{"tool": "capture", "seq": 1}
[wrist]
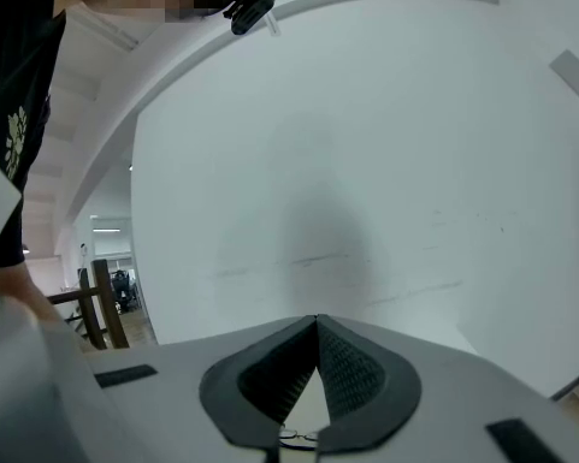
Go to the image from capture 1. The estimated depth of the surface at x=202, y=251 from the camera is 68 cm.
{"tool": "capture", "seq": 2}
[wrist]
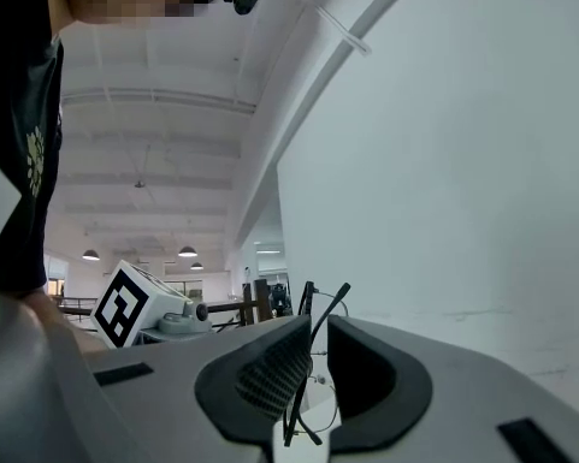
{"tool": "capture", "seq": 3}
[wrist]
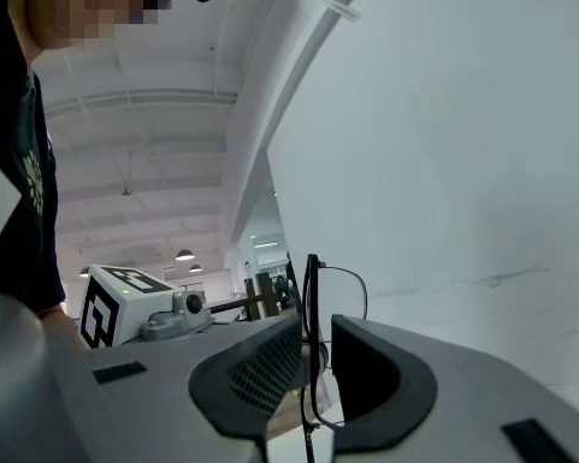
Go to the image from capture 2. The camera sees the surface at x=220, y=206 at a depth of 514 cm.
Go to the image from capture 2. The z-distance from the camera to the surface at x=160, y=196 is 420 cm.
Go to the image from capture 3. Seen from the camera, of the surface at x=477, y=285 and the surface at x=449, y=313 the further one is the surface at x=449, y=313.
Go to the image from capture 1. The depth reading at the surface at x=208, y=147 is 67 cm.
